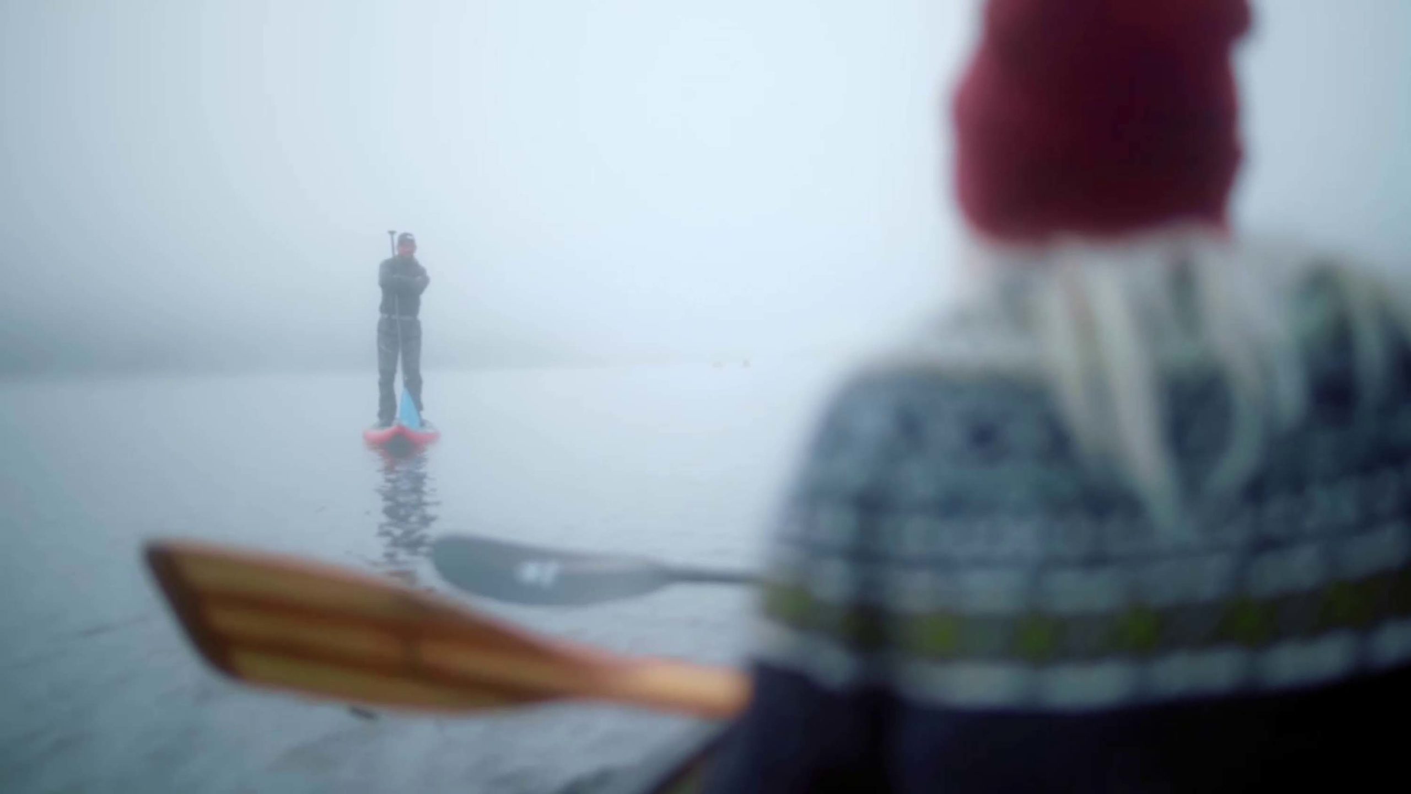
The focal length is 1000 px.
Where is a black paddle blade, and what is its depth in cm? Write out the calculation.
Position in the image: (542, 573)
Endpoints: (432, 561), (678, 578)
Span in the image = √((678 − 432)² + (578 − 561)²) = 247 px
Actual span ≈ 54.8 cm
Depth = focal length × actual span ÷ span in the image = 1000 × 54.8 ÷ 247 = 221.9 cm
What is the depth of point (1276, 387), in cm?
105.7
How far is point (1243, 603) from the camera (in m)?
1.079
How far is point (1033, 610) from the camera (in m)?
1.072
